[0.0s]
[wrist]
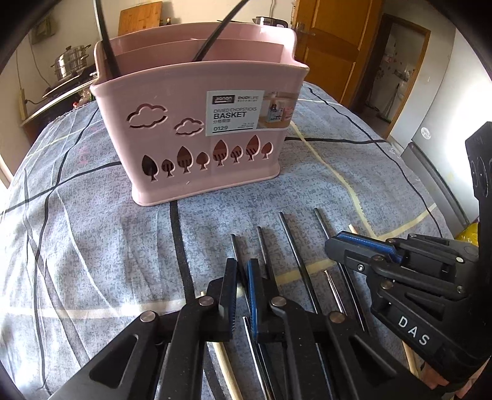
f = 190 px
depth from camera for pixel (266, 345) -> 3.8 inches
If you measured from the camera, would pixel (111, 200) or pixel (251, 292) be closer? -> Pixel (251, 292)
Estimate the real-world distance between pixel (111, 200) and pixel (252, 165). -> 5.4 inches
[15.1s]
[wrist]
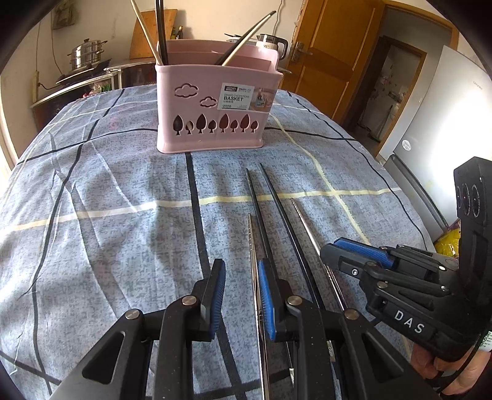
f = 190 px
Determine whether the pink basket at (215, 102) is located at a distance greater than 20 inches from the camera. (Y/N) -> N
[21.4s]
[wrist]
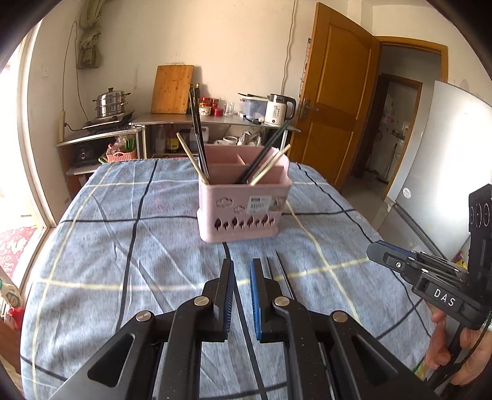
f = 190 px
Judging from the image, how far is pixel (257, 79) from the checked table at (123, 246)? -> 66.1 inches
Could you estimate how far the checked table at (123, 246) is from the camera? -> 10.7 inches
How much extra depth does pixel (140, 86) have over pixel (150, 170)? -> 25.1 inches
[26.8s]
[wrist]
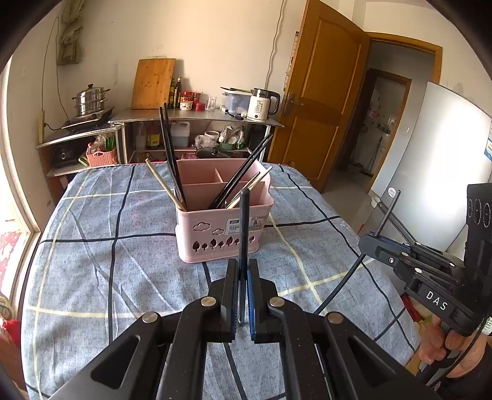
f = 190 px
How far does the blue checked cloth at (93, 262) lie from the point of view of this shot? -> 9.6 inches
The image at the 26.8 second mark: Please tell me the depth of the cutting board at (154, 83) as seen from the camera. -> 42.3 inches
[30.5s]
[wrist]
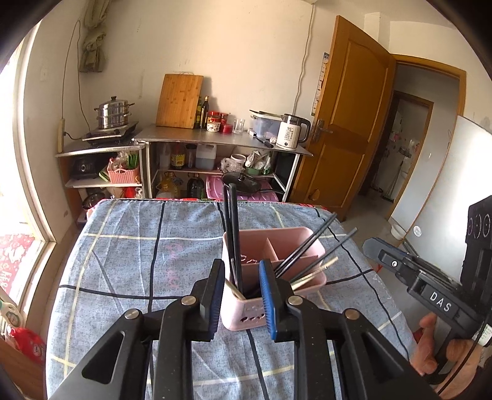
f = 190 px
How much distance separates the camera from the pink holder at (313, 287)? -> 9.6 inches
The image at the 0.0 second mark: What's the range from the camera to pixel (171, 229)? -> 5.4 inches
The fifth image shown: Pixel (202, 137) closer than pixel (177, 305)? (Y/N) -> N
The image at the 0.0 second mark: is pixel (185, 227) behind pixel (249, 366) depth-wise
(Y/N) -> Y
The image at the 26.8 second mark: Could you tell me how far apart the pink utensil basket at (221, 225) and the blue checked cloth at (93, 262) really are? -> 9.6 inches
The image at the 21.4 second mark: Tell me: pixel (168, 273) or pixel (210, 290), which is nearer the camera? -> Pixel (210, 290)
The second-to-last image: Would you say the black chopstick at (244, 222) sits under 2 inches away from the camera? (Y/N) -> N
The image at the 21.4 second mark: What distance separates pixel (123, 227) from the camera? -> 12.1 inches
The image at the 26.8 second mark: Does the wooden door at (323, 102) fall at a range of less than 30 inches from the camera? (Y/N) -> N
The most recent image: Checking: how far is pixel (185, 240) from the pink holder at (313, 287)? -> 11.5 inches
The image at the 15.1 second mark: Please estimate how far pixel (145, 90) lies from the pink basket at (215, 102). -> 13.2 inches
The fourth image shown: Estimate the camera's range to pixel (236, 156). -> 61.7 inches
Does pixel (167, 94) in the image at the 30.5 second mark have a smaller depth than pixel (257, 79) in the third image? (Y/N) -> Y
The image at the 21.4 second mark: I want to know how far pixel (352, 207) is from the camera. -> 18.9 inches
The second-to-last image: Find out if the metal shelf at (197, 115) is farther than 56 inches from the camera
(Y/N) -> N
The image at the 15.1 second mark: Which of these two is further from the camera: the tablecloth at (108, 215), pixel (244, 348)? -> The tablecloth at (108, 215)
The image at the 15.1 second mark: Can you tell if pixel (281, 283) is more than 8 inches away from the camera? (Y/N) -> N
